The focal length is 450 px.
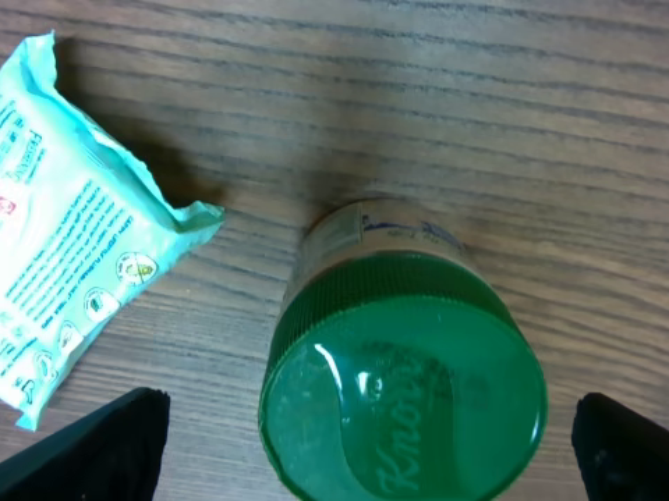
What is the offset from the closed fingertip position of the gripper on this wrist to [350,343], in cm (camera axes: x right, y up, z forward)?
(-0.4, 1.5, 0.1)

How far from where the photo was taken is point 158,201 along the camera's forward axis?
0.14 m

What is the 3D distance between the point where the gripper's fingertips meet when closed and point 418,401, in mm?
11

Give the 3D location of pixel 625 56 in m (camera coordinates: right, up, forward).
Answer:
(0.101, 0.068, 0.147)

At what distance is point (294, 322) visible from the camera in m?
0.10

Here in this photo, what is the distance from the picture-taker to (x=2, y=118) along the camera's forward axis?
0.449 feet

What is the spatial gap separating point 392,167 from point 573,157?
2.66 inches

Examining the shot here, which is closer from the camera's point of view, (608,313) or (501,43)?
(501,43)

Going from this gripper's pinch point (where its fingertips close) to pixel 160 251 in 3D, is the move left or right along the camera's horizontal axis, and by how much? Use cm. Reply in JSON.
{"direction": "left", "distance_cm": 6.1}

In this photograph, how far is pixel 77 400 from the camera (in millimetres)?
202

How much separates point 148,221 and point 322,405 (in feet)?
0.26

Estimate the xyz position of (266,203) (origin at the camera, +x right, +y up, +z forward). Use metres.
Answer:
(-0.024, 0.017, 0.170)

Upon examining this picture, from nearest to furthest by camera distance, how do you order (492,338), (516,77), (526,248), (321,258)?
(492,338), (321,258), (516,77), (526,248)

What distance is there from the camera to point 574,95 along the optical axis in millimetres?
152

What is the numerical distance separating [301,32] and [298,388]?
113 millimetres

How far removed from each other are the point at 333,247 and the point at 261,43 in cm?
7.4

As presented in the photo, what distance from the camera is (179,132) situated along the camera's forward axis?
162mm

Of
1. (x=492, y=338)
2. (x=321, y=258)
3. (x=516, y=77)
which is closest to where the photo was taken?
(x=492, y=338)

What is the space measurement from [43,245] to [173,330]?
5.7 cm

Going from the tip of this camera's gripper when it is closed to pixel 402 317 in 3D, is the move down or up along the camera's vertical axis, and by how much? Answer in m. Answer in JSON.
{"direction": "up", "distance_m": 0.020}

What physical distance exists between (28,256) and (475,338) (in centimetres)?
14.4

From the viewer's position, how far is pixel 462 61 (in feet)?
0.49

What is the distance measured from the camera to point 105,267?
148 mm

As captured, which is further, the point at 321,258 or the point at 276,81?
the point at 276,81

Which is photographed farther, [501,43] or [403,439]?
[501,43]

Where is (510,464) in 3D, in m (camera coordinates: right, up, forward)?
(0.041, -0.049, 0.100)

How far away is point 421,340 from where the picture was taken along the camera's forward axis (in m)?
0.09
